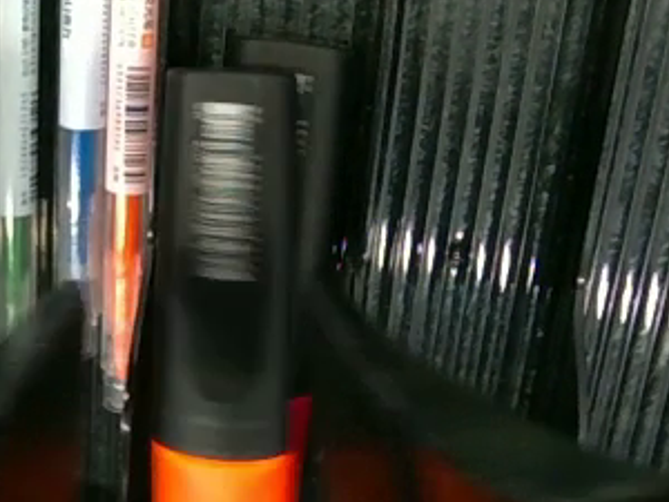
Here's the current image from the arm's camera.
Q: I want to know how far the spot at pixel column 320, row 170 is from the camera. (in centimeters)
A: approx. 17.3 centimeters
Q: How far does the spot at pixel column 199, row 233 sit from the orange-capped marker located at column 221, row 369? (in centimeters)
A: approx. 2.7 centimeters
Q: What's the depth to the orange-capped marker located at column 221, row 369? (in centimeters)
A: approx. 16.8 centimeters
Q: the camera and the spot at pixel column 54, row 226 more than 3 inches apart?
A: yes
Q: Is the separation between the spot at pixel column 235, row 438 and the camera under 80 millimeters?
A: no
